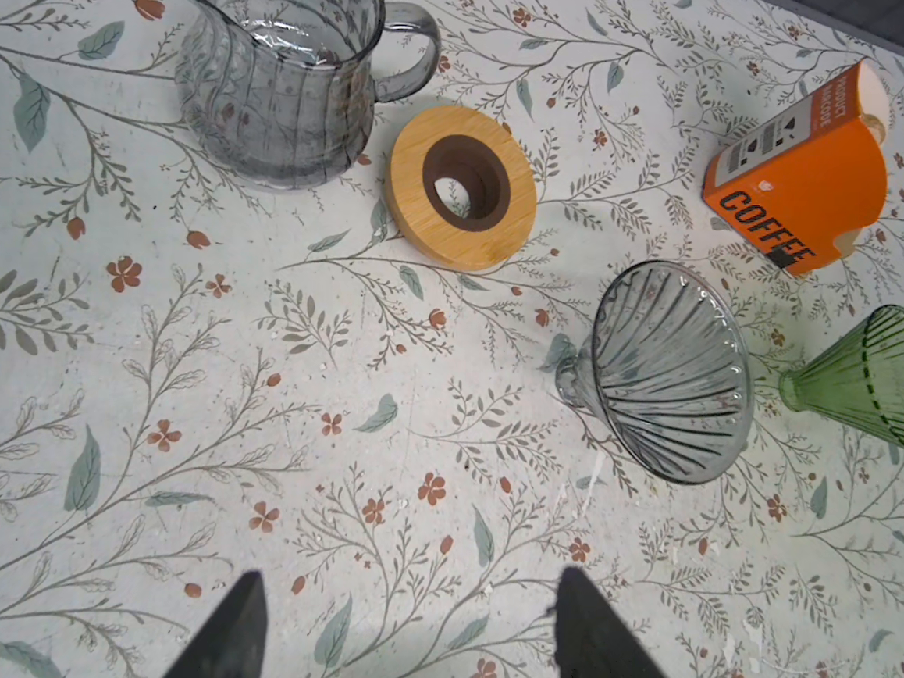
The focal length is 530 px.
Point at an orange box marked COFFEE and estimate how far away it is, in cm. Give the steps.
Location: (795, 184)
Edges: (776, 115), (856, 236)
Size in the image = sqrt((856 - 776)**2 + (236 - 115)**2) = 145 px
Physical size ~ 10.4 cm
Distance = focal length * physical size / size in the image = 530 * 10.4 / 145 = 38.0 cm
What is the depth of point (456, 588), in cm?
29.4
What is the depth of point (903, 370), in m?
0.376
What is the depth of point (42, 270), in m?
0.257
